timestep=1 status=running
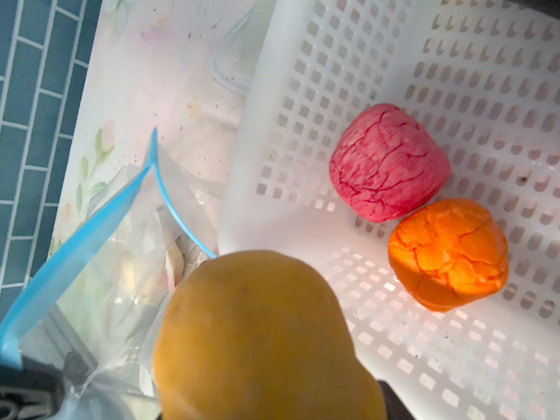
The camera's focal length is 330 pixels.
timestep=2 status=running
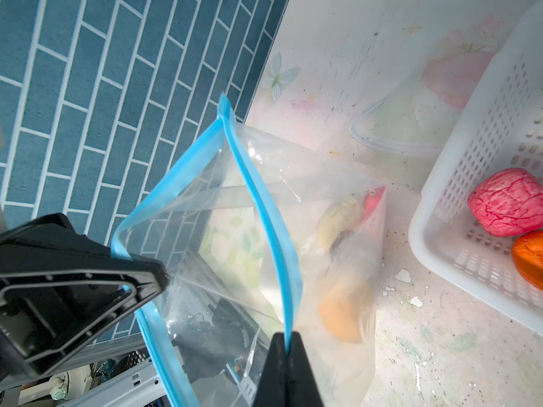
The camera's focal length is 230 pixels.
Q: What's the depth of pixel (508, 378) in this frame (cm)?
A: 24.2
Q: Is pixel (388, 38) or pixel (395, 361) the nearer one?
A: pixel (395, 361)
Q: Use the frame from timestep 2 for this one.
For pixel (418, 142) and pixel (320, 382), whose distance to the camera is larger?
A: pixel (418, 142)
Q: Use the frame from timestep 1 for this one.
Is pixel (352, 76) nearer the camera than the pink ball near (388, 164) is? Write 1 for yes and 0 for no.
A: 0
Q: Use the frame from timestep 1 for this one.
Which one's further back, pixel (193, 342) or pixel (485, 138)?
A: pixel (485, 138)
